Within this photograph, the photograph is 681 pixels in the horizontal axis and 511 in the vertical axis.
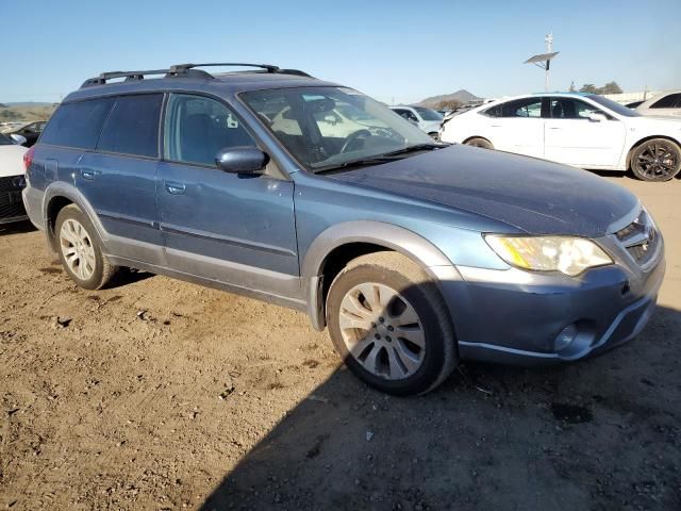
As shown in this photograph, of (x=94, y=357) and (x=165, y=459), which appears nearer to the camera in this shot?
(x=165, y=459)

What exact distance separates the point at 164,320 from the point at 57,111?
7.23ft

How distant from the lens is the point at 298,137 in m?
3.05

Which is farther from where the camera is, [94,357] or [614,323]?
[94,357]

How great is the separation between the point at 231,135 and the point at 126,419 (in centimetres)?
174

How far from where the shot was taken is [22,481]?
2.26 m

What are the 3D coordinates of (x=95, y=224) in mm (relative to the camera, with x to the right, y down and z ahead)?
(-1919, -246, 3926)

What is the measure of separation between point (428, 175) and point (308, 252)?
79 centimetres

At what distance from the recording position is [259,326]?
364 centimetres

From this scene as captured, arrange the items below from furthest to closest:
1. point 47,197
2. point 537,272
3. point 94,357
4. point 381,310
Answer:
point 47,197 > point 94,357 > point 381,310 > point 537,272

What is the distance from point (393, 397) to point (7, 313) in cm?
332

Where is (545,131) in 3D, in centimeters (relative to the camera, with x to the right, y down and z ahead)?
(352, -213, 863)

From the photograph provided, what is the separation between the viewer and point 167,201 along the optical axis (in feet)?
10.9

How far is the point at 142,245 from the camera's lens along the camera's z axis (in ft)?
12.0

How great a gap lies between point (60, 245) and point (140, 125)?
1.60 m

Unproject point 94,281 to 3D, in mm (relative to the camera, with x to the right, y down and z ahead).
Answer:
(-2103, 223, 4285)

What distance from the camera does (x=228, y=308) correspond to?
13.0 feet

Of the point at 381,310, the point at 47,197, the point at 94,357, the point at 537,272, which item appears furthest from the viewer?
the point at 47,197

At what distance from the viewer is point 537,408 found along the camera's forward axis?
253 centimetres

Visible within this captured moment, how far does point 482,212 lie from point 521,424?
104 cm

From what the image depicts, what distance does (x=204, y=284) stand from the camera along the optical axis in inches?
135

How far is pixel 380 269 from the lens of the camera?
99.0 inches

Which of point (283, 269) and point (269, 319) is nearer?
point (283, 269)
